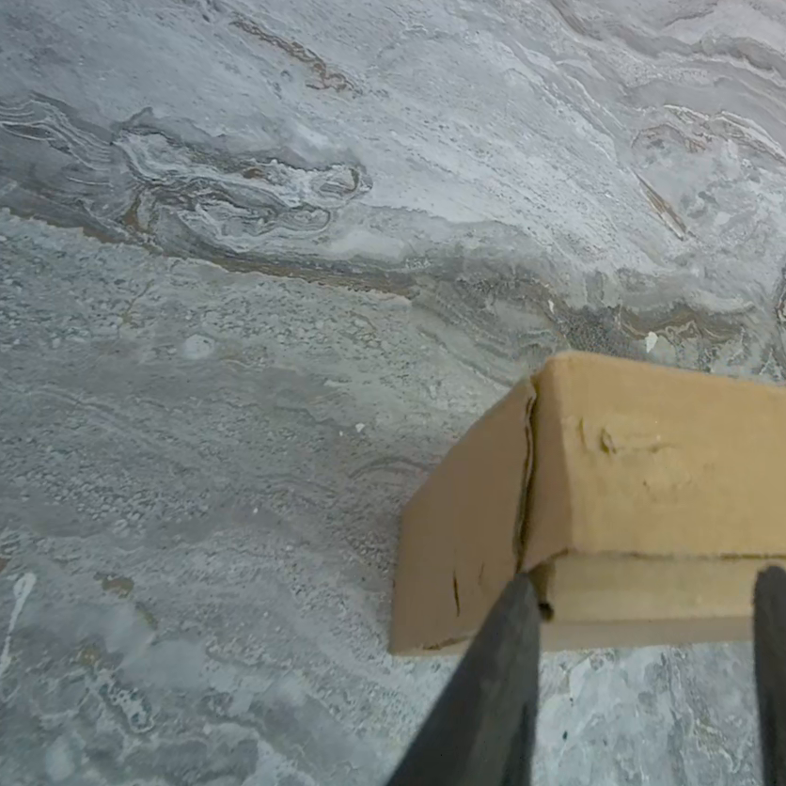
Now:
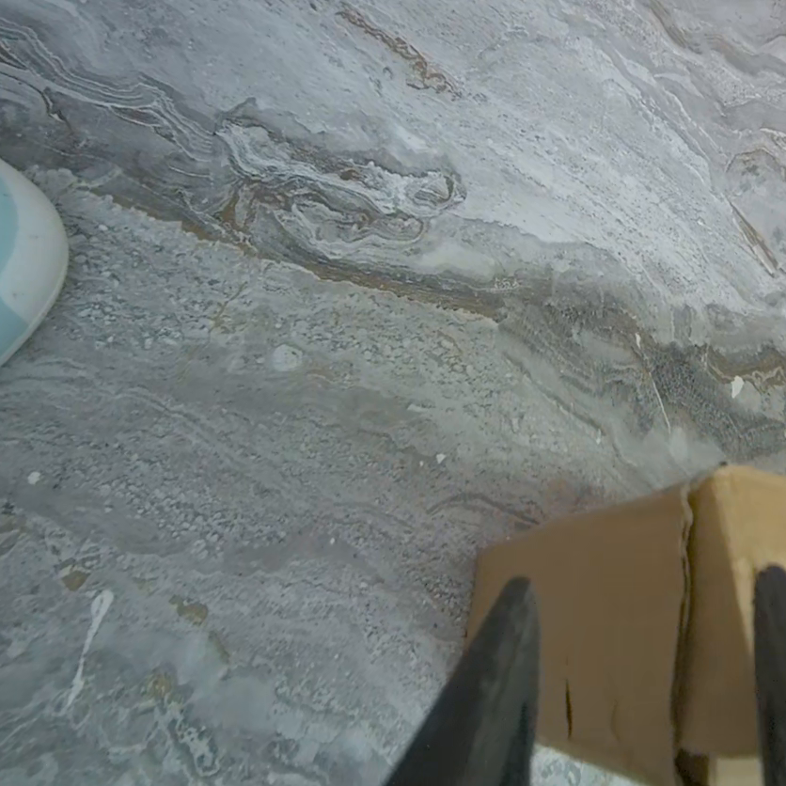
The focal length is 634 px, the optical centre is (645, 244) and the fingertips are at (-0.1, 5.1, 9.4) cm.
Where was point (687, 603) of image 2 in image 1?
[530, 461]
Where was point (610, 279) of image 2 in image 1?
[521, 253]
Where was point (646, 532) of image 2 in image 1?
[503, 419]
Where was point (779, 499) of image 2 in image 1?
[614, 375]
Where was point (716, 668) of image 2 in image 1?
[549, 502]
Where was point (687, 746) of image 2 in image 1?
[527, 565]
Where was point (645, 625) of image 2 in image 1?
[506, 495]
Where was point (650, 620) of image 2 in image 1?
[503, 484]
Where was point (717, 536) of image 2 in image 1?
[553, 403]
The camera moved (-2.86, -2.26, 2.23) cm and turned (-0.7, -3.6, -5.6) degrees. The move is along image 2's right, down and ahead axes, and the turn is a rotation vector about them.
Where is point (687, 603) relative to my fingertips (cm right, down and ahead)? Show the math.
In image 1: (530, 461)
Lens distortion: small
Without the rotation = (530, 461) rotated by (0.7, 3.6, 5.6) degrees = (551, 440)
Parallax in y = 440 − 603 = -163 px
Pixels from centre = 440 − 244 = 196 px
Depth = (focal length × move down − pixels from centre × move ahead) ÷ parallax = (634 × (-2.26) − 196 × 2.23) ÷ (-163) = (-1432.84 − 437.08) ÷ (-163) = -1869.92 ÷ (-163) = 11.5 cm
Right of the camera ≈ 0.8 cm
Down from the camera ≈ 6.1 cm
From the fingertips = (right, down, depth) − fingertips = (0.8, 6.1, 11.5) − (-0.1, 5.1, 9.4) = (0.9, 1.0, 2.1) cm
If I closed now, would that point be between the fingertips? no
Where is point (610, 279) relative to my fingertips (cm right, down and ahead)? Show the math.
In image 1: (521, 253)
Lens distortion: small
Without the rotation = (521, 253) rotated by (0.7, 3.6, 5.6) degrees = (562, 235)
Parallax in x = 562 − 610 = -48 px
Pixels from centre = 562 − 645 = -83 px
Depth = (focal length × move right − pixels from centre × move ahead) ÷ parallax = (634 × (-2.86) − (-83) × 2.23) ÷ (-48) = (-1813.24 − (-185.09)) ÷ (-48) = -1628.15 ÷ (-48) = 33.9 cm
Right of the camera = (x − centre x) × depth ÷ focal length = (610 − 645) × 33.9 ÷ 634 = -1.9 cm
Down from the camera = (y − centre y) × depth ÷ focal length = (279 − 244) × 33.9 ÷ 634 = 1.9 cm
From the fingertips = (right, down, depth) − fingertips = (-1.9, 1.9, 33.9) − (-0.1, 5.1, 9.4) = (-1.8, -3.2, 24.5) cm
If I closed now, would that point be between the fingertips? no
